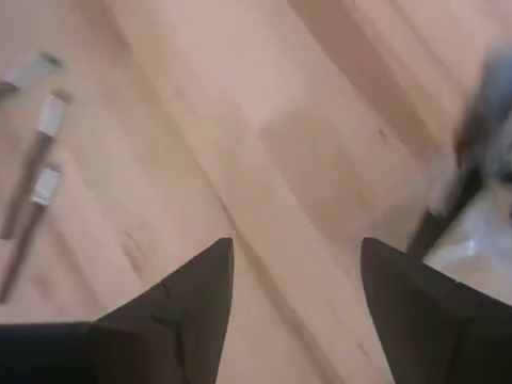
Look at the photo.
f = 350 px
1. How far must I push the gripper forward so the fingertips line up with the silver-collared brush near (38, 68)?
0.194 m.
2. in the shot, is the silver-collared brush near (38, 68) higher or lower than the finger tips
Higher.
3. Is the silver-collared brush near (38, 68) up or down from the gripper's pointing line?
Up.
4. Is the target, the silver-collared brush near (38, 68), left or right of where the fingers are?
Left.
